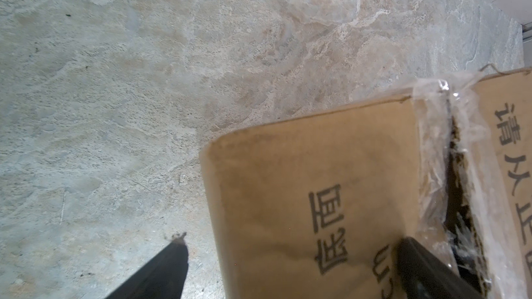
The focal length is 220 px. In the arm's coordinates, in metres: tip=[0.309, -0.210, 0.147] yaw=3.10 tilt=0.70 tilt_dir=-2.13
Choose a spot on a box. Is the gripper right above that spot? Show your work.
Box: pixel (311, 187)
Going straight down, the gripper lands at: (290, 250)
Offset right in the picture ≈ -0.005 m, after correcting for the viewing angle (in raw pixels, the point is right of the landing spot)
Offset up in the picture ≈ 0.029 m
Picture right, in the arm's axes = (cos(yaw), sin(yaw)) = (cos(3.10), sin(3.10)) = (-0.999, 0.042)
Picture up, in the arm's axes = (-sin(yaw), cos(yaw)) = (-0.042, -0.999)
Move = offset right × picture right + offset up × picture up = -0.005 × (-0.999, 0.042) + 0.029 × (-0.042, -0.999) = (0.004, -0.029) m
New position = tip + move = (0.309, -0.210) + (0.004, -0.029) = (0.313, -0.239) m
Distance to move = √(0.004² + (-0.029)²) = 0.029 m
Lined up (within 0.02 m)? 0.029 ≥ 0.02, so no
